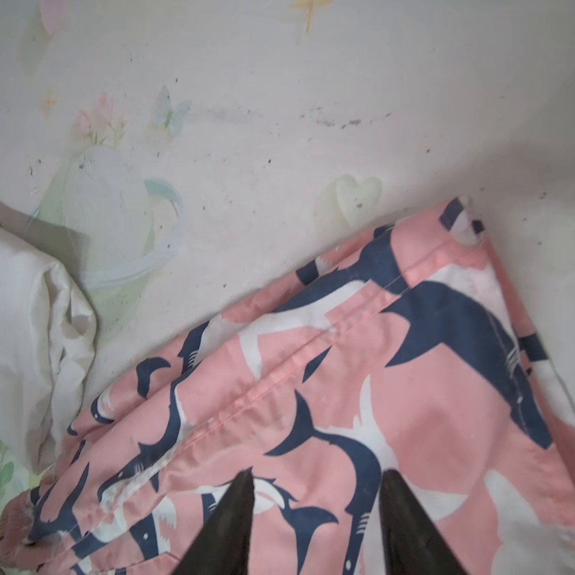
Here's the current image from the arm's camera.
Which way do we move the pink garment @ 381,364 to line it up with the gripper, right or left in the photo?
left
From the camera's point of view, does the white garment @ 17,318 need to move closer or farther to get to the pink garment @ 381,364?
closer
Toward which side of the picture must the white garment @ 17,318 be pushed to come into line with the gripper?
right
